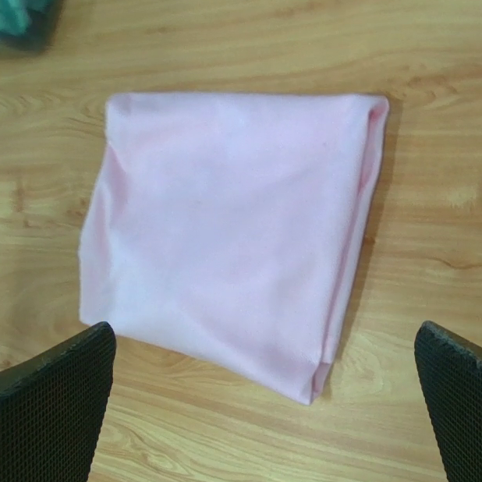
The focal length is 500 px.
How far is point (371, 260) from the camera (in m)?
0.34
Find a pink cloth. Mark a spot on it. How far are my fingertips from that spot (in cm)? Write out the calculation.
Where the fingertips would meet: pixel (267, 330), depth ≈ 14.9 cm
Pink cloth: pixel (225, 221), depth ≈ 36.1 cm
Forward = object depth − fingertip depth = 36.1 − 14.9 = 21.2 cm
Right of the fingertips ≈ -3.1 cm
Down from the fingertips ≈ -5.3 cm
Total distance = √(forward² + right² + down²) = √(21.2² + (-3.1)² + (-5.3)²) = 22.1 cm
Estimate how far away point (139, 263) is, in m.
0.38
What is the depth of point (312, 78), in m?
0.38
